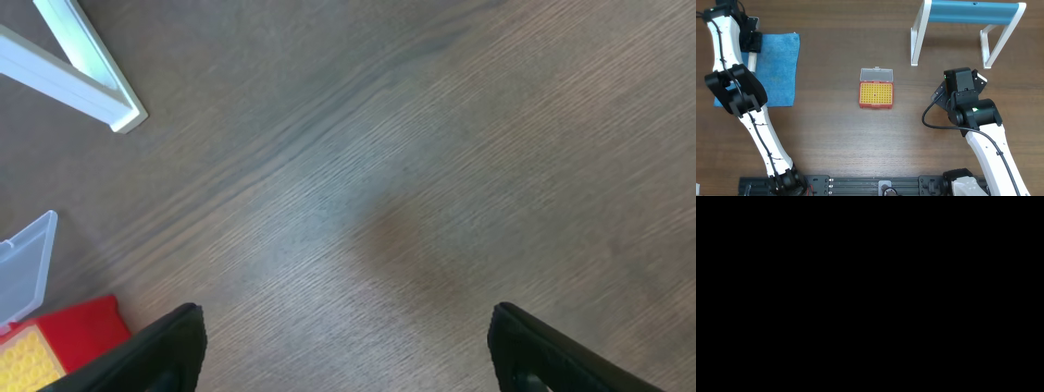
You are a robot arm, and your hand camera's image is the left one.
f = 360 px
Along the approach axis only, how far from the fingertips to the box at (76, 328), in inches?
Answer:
3.5in
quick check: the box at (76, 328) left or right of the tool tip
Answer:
Left
